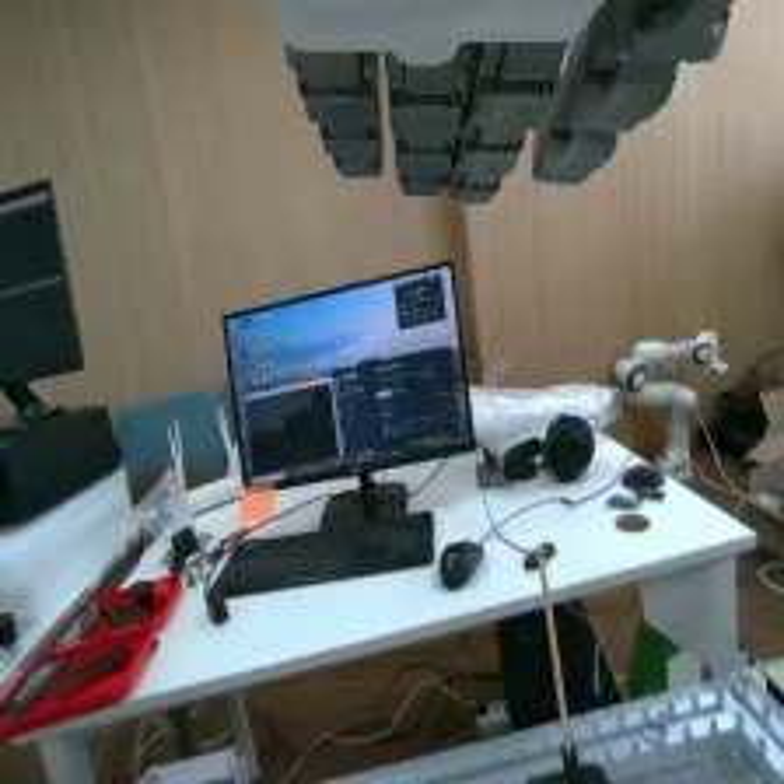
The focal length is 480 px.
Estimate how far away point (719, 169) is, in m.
2.63
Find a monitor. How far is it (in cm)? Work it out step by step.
Pixel: (362, 379)
Edge pixels: (232, 393), (464, 360)
Apparent size = √((464 − 232)² + (393 − 360)²) = 234 px
Physical size ≈ 52.7 cm
Distance = focal length × physical size ÷ apparent size = 480 × 52.7 ÷ 234 = 108.1 cm
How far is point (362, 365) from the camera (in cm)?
106.6
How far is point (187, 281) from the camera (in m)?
2.58
